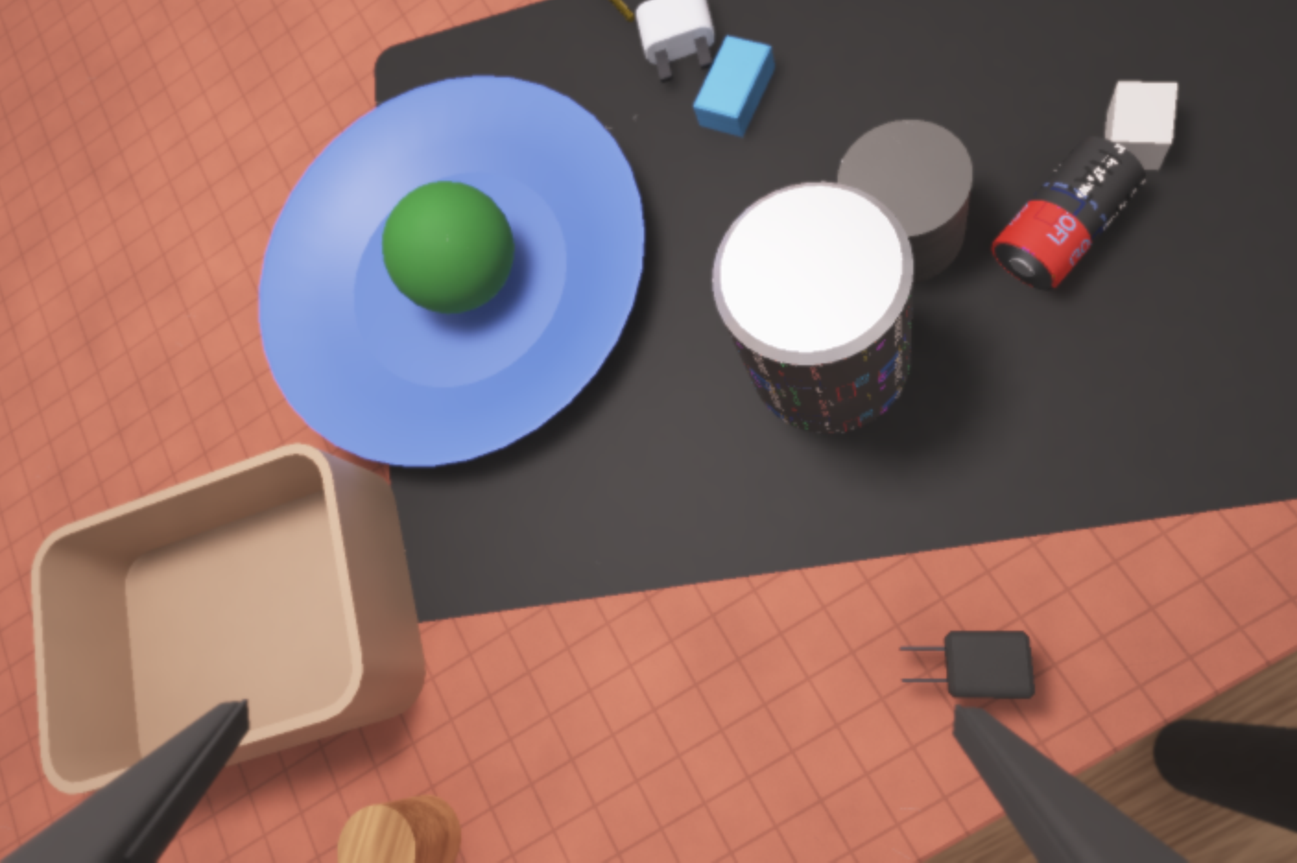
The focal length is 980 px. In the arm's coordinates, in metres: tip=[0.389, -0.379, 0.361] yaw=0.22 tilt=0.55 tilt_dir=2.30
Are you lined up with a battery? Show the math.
Battery: at (1069, 212)
Going straight down, the gripper lands at: (810, 700)
Gap right in the image ≈ 0.120 m
Gap up in the image ≈ 0.203 m
Image right, in the arm's axes = (cos(yaw), sin(yaw)) = (cos(0.22), sin(0.22)) = (0.976, 0.218)
Image up, in the arm's axes = (-sin(yaw), cos(yaw)) = (-0.218, 0.976)
Move = gap right · image right + gap up · image up = 0.120 · (0.976, 0.218) + 0.203 · (-0.218, 0.976) = (0.073, 0.224) m
Target = tip + move = (0.389, -0.379) + (0.073, 0.224) = (0.462, -0.155) m
Distance to move = √(0.073² + 0.224²) = 0.236 m
Lined up (within 0.02 m)? 0.236 ≥ 0.02, so no
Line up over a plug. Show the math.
Plug: at (986, 664)
Going straight down, the gripper lands at: (810, 700)
Gap right in the image ≈ 0.071 m
Gap up in the image ≈ 0.015 m
Image right, in the arm's axes = (cos(yaw), sin(yaw)) = (cos(0.22), sin(0.22)) = (0.976, 0.218)
Image up, in the arm's axes = (-sin(yaw), cos(yaw)) = (-0.218, 0.976)
Move = gap right · image right + gap up · image up = 0.071 · (0.976, 0.218) + 0.015 · (-0.218, 0.976) = (0.066, 0.030) m
Target = tip + move = (0.389, -0.379) + (0.066, 0.030) = (0.455, -0.349) m
Distance to move = √(0.066² + 0.030²) = 0.072 m
Lined up before the move (within 0.02 m)? 0.072 ≥ 0.02, so no
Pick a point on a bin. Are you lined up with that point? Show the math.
Bin: at (224, 614)
Going straight down, the gripper lands at: (810, 700)
Gap right in the image ≈ -0.304 m
Gap up in the image ≈ 0.040 m
Image right, in the arm's axes = (cos(yaw), sin(yaw)) = (cos(0.22), sin(0.22)) = (0.976, 0.218)
Image up, in the arm's axes = (-sin(yaw), cos(yaw)) = (-0.218, 0.976)
Move = gap right · image right + gap up · image up = -0.304 · (0.976, 0.218) + 0.040 · (-0.218, 0.976) = (-0.305, -0.027) m
Target = tip + move = (0.389, -0.379) + (-0.305, -0.027) = (0.084, -0.406) m
Distance to move = √((-0.305)² + (-0.027)²) = 0.306 m
Lined up (within 0.02 m)? 0.306 ≥ 0.02, so no
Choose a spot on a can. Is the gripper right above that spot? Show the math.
Can: at (820, 303)
Going straight down, the gripper lands at: (810, 700)
Gap right in the image ≈ 0.019 m
Gap up in the image ≈ 0.141 m
Image right, in the arm's axes = (cos(yaw), sin(yaw)) = (cos(0.22), sin(0.22)) = (0.976, 0.218)
Image up, in the arm's axes = (-sin(yaw), cos(yaw)) = (-0.218, 0.976)
Move = gap right · image right + gap up · image up = 0.019 · (0.976, 0.218) + 0.141 · (-0.218, 0.976) = (-0.012, 0.142) m
Target = tip + move = (0.389, -0.379) + (-0.012, 0.142) = (0.377, -0.237) m
Distance to move = √((-0.012)² + 0.142²) = 0.143 m
Lined up (within 0.02 m)? 0.143 ≥ 0.02, so no
